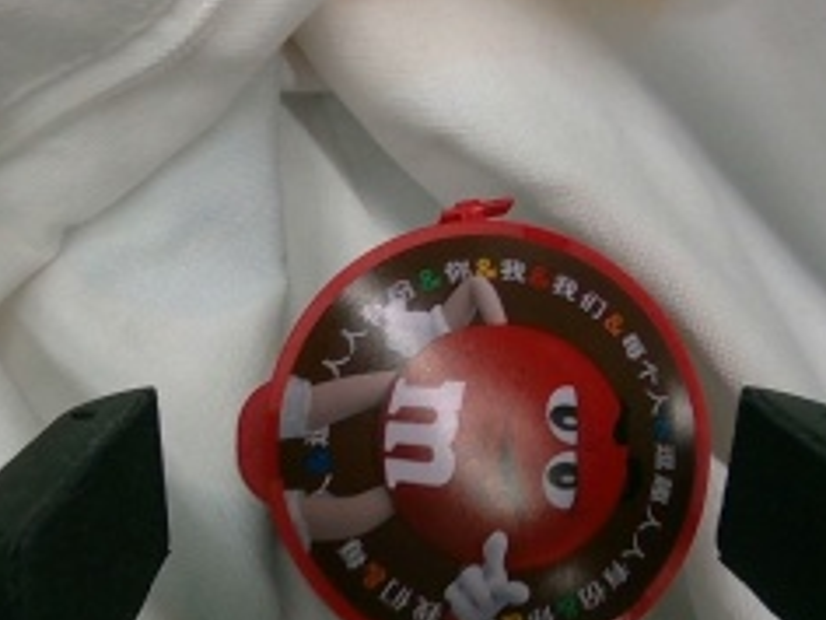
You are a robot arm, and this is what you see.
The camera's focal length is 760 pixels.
**To get the red lid over to the cloth bag near (22,176), would it have to go right or left in the image?**
Left

**Relative to where the cloth bag near (22,176) is in the frame, is the red lid up or down?**
Down

**At a 0.036 m opening, is the red lid too wide for the gripper fingers? True or false?**
True

